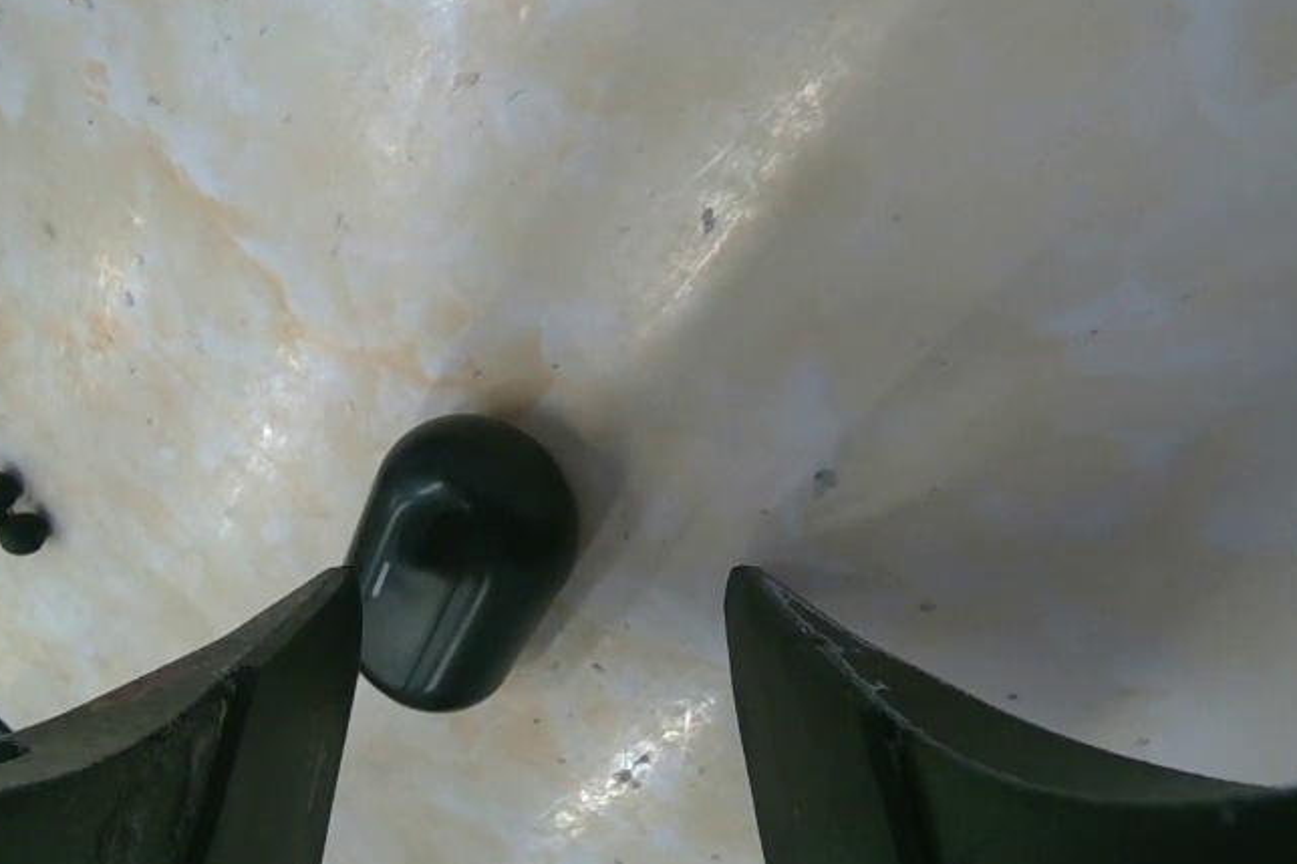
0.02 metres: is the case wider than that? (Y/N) Y.
